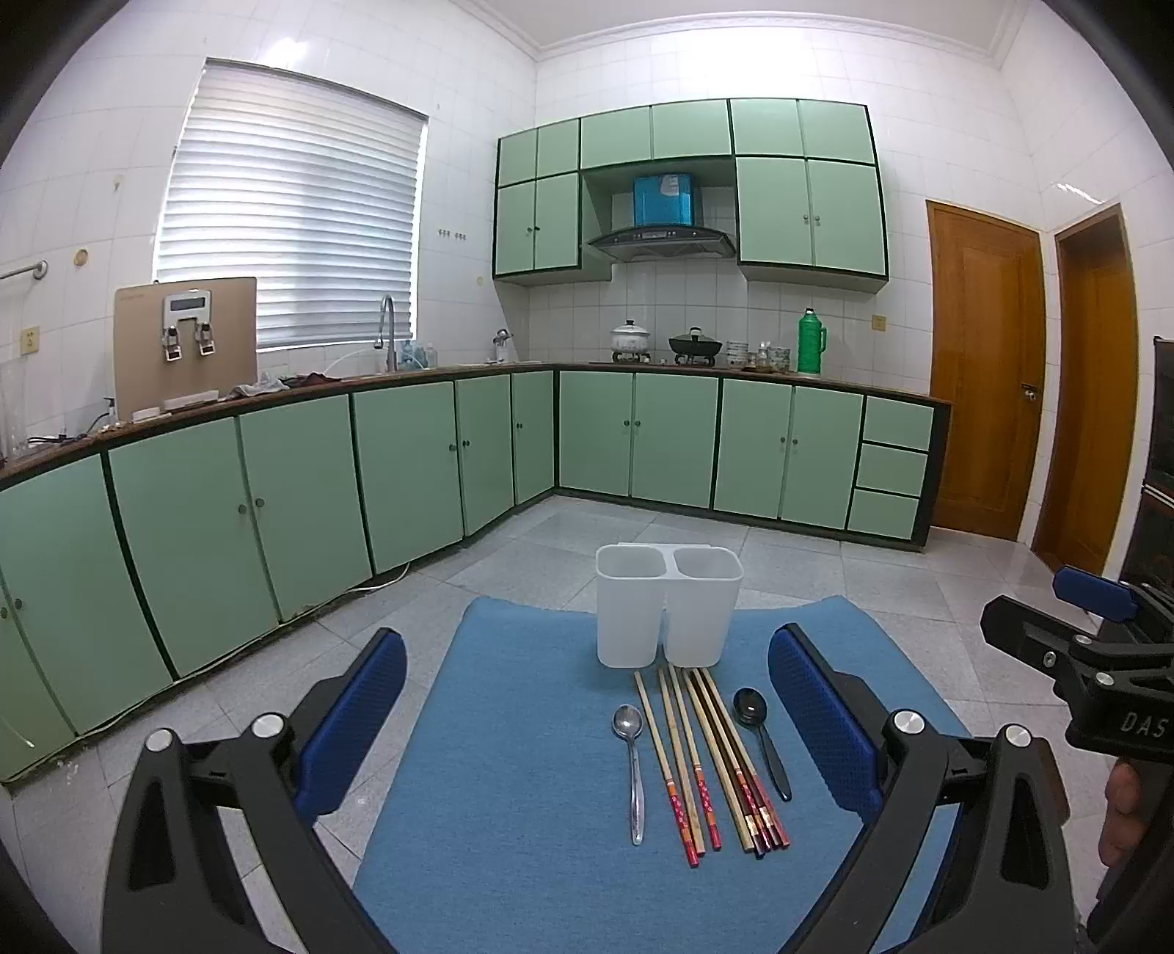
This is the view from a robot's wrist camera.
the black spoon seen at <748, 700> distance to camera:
40 centimetres
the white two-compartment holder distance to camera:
43 centimetres
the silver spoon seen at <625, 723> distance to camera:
39 centimetres
